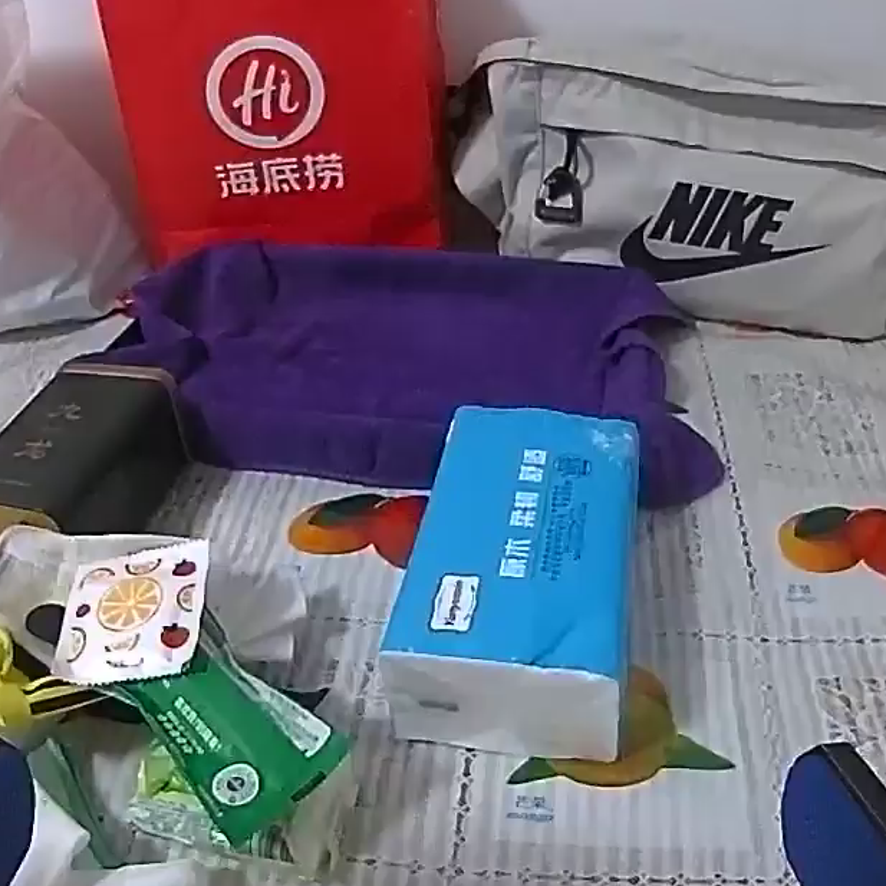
A guess about which side of the green packet at [250, 748] the blue tissue pack at [506, 645] is on turned out incorrect. Which side was guessed, left or right?
Left.
A vertical line sweeps across the photo from right to left. Which does it reach last, the green packet at [250, 748] or the blue tissue pack at [506, 645]?
The green packet.
If this picture were projected onto a screen, which side would the dark box at [91, 451] be on for the audience in front: right or left?
Left.
